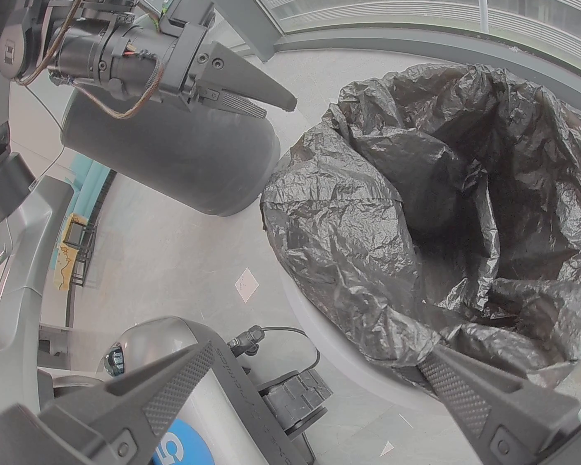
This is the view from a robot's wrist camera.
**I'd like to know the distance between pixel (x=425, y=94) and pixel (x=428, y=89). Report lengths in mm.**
6 millimeters

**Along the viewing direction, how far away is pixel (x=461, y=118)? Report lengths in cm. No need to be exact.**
14 centimeters

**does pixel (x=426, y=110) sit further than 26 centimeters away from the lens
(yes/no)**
No

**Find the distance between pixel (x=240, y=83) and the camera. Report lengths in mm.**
147 millimeters

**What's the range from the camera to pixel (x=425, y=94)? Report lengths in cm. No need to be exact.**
15 centimeters

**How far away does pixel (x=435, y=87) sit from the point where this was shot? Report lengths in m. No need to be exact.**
0.14 meters

